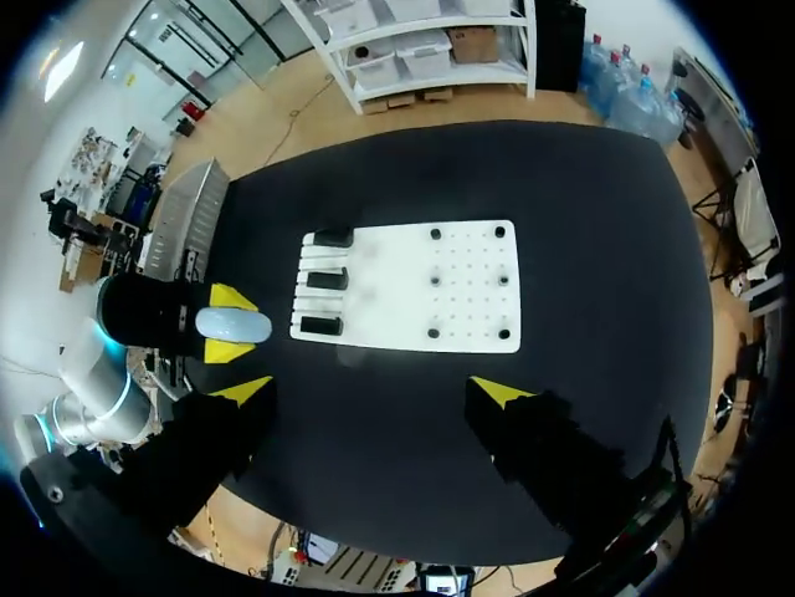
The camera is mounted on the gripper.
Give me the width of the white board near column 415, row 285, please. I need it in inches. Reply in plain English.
In reality, the white board near column 415, row 285 is 6.1 in wide.
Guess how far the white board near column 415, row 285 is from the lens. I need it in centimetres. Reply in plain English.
The white board near column 415, row 285 has a depth from the camera of 31.1 cm.
